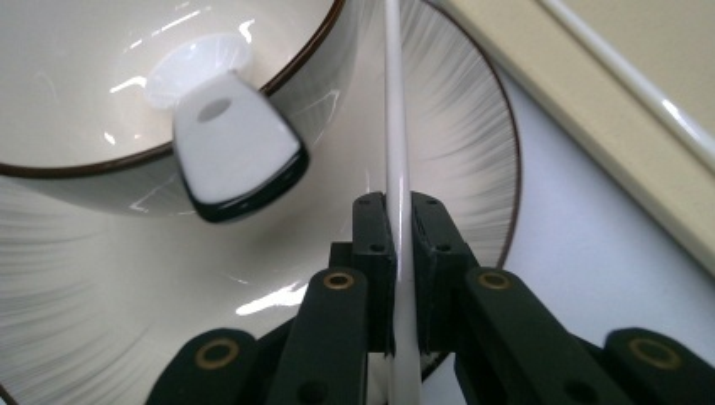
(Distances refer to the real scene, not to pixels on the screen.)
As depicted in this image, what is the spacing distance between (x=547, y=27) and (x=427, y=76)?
67 mm

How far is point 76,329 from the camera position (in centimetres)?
11.8

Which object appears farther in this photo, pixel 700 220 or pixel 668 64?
pixel 668 64

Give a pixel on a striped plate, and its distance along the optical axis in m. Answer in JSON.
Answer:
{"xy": [454, 144], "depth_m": 0.132}

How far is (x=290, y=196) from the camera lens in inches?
5.48

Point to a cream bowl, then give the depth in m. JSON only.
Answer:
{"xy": [100, 83], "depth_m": 0.128}

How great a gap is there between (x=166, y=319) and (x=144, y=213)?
49 millimetres

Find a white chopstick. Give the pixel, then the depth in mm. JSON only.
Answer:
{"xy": [397, 127], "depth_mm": 112}

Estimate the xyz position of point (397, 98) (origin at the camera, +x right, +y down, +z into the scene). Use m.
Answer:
(0.013, -0.035, 0.122)

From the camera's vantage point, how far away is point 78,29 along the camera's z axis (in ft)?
0.405

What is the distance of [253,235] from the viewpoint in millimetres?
135

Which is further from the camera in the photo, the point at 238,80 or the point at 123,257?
the point at 123,257

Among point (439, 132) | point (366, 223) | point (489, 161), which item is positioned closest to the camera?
point (366, 223)

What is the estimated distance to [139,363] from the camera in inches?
4.55

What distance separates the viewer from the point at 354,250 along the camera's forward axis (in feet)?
0.253

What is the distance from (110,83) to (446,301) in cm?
13.5

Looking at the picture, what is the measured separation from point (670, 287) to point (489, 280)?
0.090 metres

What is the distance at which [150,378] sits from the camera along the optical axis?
11.3 centimetres

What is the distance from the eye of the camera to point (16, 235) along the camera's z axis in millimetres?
126

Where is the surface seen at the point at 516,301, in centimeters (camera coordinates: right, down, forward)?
(2.8, 1.7, 6.4)

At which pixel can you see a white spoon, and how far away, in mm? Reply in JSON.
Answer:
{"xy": [233, 152], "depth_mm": 51}
